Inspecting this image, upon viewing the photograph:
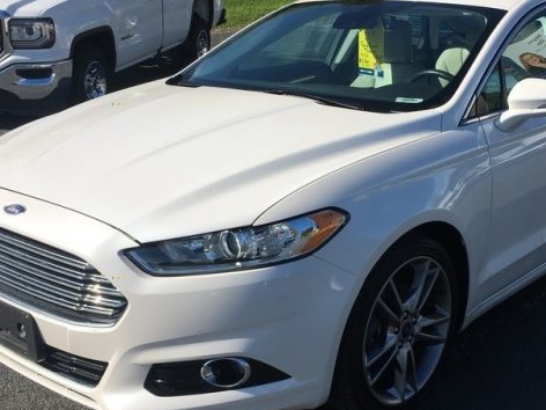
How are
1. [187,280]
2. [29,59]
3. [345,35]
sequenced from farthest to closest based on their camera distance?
[29,59] > [345,35] > [187,280]

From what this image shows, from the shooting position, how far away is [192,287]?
3039 mm

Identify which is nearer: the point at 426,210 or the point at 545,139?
the point at 426,210

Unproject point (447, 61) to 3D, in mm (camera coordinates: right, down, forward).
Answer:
(796, -654, 4196)

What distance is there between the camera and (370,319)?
345cm

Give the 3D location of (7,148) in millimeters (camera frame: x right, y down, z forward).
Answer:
(-1096, -232, 3935)

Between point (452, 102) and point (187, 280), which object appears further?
point (452, 102)

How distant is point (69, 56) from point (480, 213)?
5991 millimetres

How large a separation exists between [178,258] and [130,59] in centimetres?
746

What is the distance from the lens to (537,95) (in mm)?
3903

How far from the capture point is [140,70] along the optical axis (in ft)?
39.8

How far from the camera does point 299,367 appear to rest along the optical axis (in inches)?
125

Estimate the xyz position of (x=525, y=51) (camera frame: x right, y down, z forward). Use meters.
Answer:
(1.21, -0.74, 4.38)

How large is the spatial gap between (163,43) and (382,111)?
7.37m

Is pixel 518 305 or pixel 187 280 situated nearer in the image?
pixel 187 280

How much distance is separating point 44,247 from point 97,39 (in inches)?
263

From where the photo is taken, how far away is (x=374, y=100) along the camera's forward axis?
4.08 m

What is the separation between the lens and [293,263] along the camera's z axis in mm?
3083

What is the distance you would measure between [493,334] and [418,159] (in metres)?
1.37

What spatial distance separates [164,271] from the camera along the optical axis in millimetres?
3062

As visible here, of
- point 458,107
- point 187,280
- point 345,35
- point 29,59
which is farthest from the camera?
point 29,59

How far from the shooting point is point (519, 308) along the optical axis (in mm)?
4851

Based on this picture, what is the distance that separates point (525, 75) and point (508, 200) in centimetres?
70
